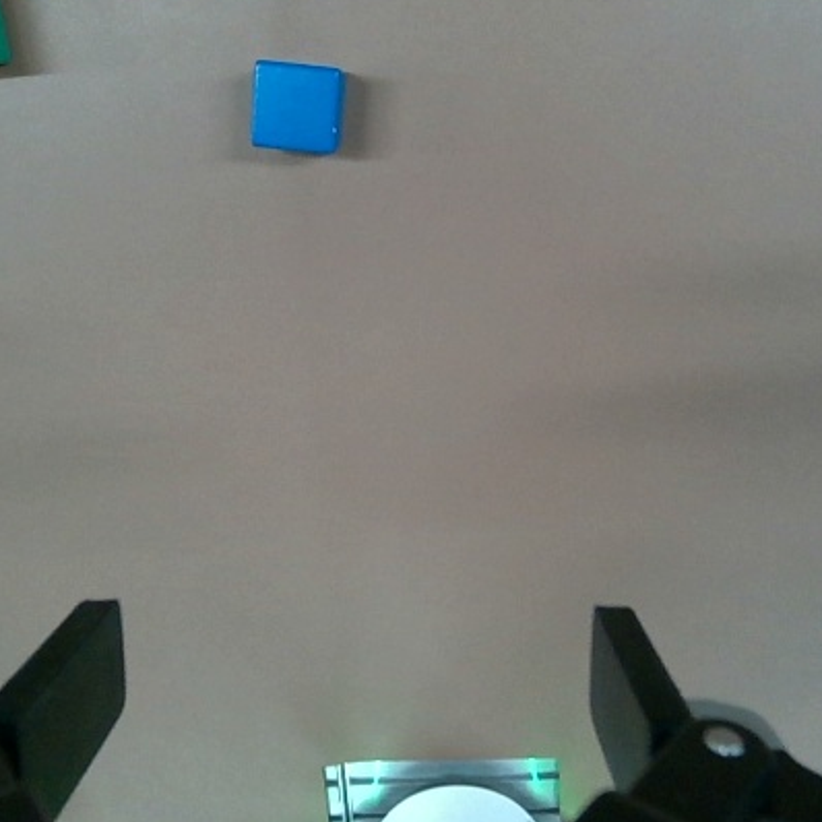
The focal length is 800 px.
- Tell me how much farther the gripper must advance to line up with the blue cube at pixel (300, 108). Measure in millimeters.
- Approx. 319 mm.
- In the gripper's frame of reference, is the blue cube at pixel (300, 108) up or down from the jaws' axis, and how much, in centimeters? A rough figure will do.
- Move 16 cm up.
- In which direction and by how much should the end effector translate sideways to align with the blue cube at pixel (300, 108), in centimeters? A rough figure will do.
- Roughly 5 cm left.
